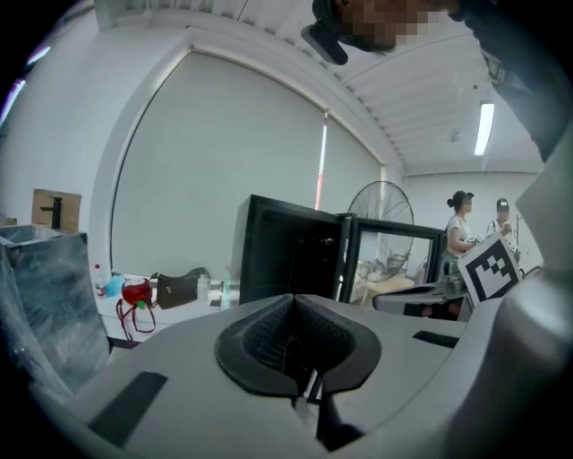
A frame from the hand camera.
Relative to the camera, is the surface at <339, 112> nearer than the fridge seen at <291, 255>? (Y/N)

N

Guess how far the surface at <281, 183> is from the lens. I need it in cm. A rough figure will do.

125cm

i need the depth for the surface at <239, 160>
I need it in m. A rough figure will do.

1.03m

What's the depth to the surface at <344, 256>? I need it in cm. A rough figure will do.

53cm

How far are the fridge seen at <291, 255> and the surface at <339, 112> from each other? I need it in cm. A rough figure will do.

213cm

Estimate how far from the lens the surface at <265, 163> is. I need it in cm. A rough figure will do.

115cm

